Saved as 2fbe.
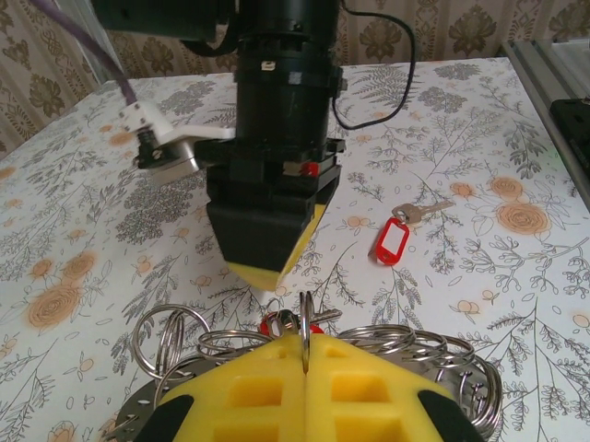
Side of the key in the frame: right.
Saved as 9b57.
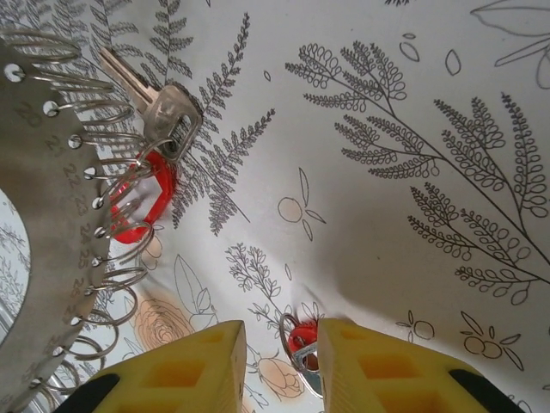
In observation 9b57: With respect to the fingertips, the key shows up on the left side of the frame.
